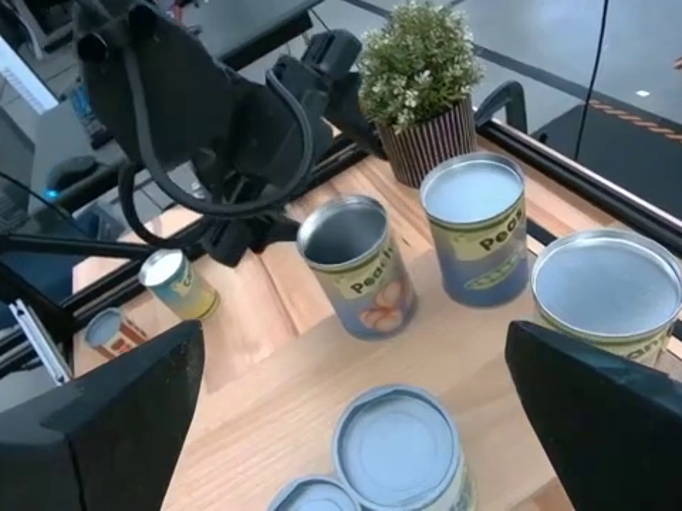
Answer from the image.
**Question:** Checking: how far is the can at (357, 277) from my camera right now? (Unit: centimetres) Leave out the unit.
**Answer:** 32.6

**Question:** distance camera point (347, 236)
(Unit: centimetres) Leave out the unit.
**Answer:** 34.0

**Question:** How far away from the viewer does point (438, 317) sit? (Unit: centimetres) Leave out the unit.
**Answer:** 37.2

**Question:** Compared with point (36, 186), is point (402, 240) closer to the camera? True or false?
**Answer:** True.

**Question:** How far off is point (58, 273) from whoever took this picture? (Unit: centimetres) Leave out the unit.
**Answer:** 114.2

**Question:** camera to point (667, 386) distance pls
(Unit: centimetres) Leave out the unit.
**Answer:** 7.4

**Question:** Depth of point (117, 334) from the viewer? (Unit: centimetres) Leave out the unit.
**Answer:** 62.4

